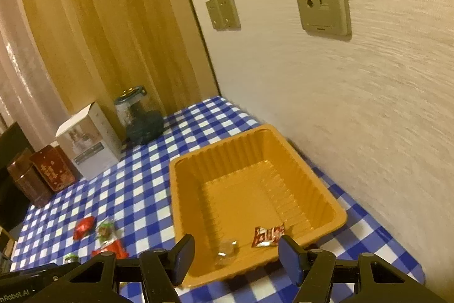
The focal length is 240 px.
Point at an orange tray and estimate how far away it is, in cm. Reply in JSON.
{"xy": [246, 180], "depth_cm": 44.6}
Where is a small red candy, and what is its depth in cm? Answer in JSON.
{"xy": [84, 226], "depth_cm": 45.2}
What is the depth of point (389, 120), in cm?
21.4
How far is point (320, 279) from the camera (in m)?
0.071
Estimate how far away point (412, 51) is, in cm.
14.2
